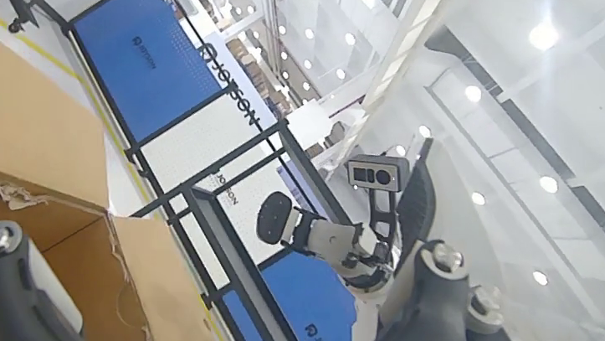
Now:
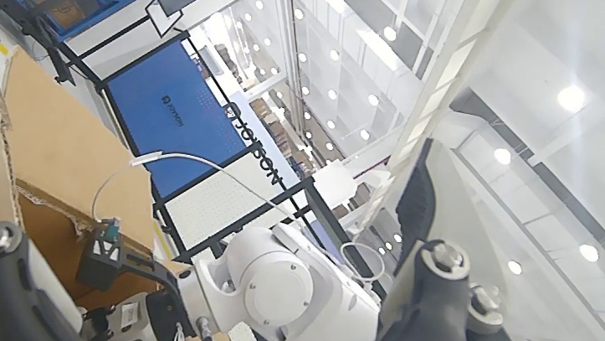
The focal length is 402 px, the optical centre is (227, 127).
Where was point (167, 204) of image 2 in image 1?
[143, 147]
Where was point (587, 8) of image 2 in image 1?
out of view
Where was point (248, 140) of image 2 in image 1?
[224, 81]
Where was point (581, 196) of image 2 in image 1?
[545, 132]
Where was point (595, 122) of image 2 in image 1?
[564, 60]
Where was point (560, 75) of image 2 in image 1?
[533, 13]
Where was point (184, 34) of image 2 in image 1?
out of view
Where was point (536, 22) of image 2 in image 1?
out of view
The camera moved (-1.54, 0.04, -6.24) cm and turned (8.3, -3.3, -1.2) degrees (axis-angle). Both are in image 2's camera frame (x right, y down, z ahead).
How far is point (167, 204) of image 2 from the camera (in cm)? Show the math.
Match in image 1: (143, 147)
Lens distortion: small
Corrected for the turn = (143, 147) rotated by (-8.3, 3.3, 1.2) degrees = (165, 204)
Disparity in x = 165 − 167 = -2 px, too small to triangulate
Estimated depth ≈ 373.8 cm
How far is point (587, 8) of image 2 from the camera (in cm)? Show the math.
Match in image 1: out of view, so can't triangulate
Estimated depth ≈ 427.1 cm
